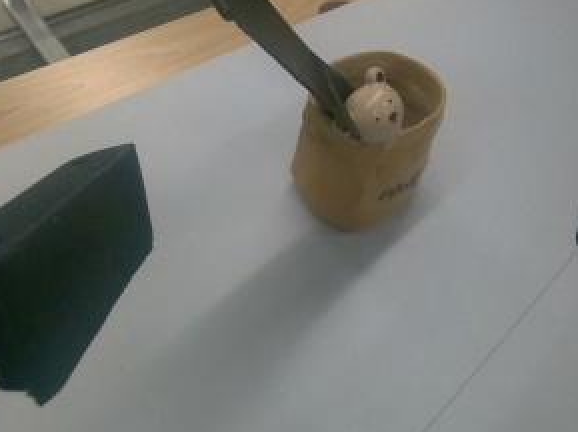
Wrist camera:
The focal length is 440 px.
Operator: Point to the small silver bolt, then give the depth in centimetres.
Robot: not found
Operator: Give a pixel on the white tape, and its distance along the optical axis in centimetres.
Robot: white tape not found
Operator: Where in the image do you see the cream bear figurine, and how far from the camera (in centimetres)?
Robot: (377, 111), 19.1 centimetres
